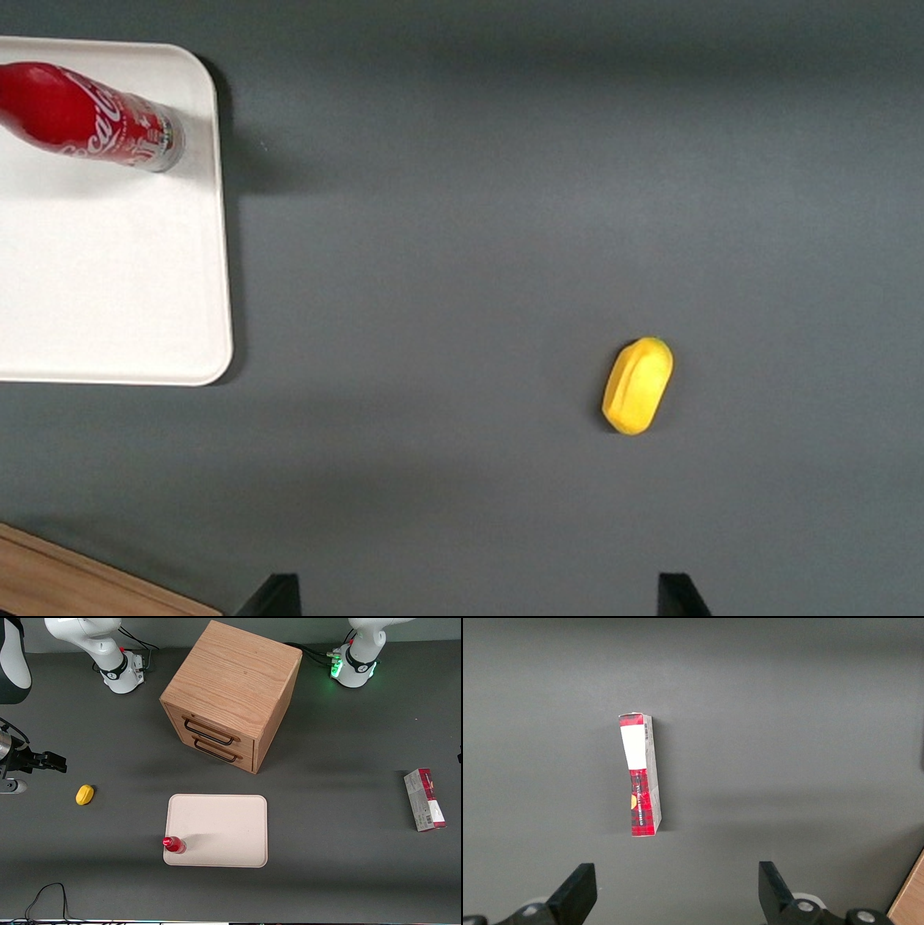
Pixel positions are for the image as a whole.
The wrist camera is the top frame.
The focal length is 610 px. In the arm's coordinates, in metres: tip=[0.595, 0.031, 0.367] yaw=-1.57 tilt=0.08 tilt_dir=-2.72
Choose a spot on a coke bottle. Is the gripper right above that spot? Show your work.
Coke bottle: pixel (87, 116)
Spot straight below the gripper: (485, 352)
Offset right in the picture ≈ -0.239 m
Offset up in the picture ≈ 0.171 m
Picture right, in the arm's axes = (cos(yaw), sin(yaw)) = (cos(-1.57), sin(-1.57)) = (0.001, -1.000)
Picture up, in the arm's axes = (-sin(yaw), cos(yaw)) = (1.000, 0.001)
Move = offset right * picture right + offset up * picture up = -0.239 * (0.001, -1.000) + 0.171 * (1.000, 0.001) = (0.171, 0.239) m
Goal = tip + move = (0.595, 0.031) + (0.171, 0.239) = (0.766, 0.270) m
Distance to move = sqrt(0.171^2 + 0.239^2) = 0.294 m
Lined up (within 0.02 m)? 0.294 >= 0.02, so no
